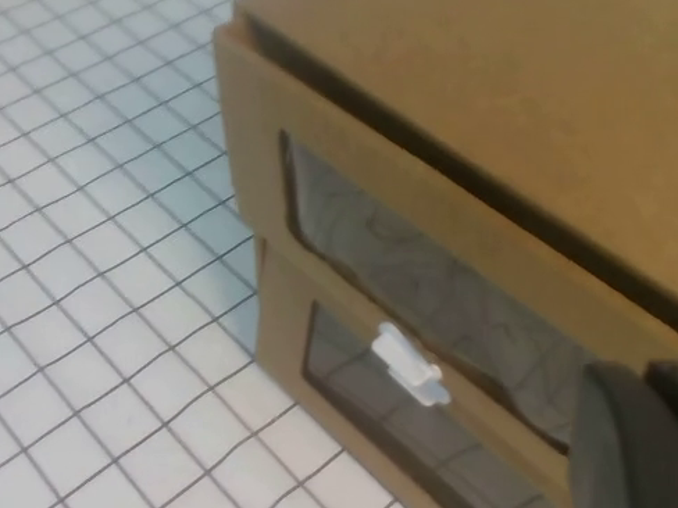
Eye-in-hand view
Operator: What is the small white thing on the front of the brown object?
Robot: It is a small white plastic piece that looks like a clip or latch.
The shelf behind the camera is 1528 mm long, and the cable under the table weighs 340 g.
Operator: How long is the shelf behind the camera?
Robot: The shelf behind the camera is 1528 mm long.
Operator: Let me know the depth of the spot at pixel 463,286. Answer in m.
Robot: approximately 0.361 m
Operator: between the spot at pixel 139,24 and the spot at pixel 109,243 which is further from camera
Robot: the spot at pixel 139,24
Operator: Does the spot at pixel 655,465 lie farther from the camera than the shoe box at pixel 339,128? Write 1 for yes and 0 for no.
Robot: 0
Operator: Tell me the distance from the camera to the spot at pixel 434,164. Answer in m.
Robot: approximately 0.346 m
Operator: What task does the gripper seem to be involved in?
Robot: It may be about to open or handle something at the front of the box, though the exact task isn't certain.
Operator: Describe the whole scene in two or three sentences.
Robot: A brown cardboard box with clear window panels sits on a white surface marked with a grid of dark lines. A small white plastic piece is attached to the front of the box. Part of a dark gripper shows at the lower right edge.
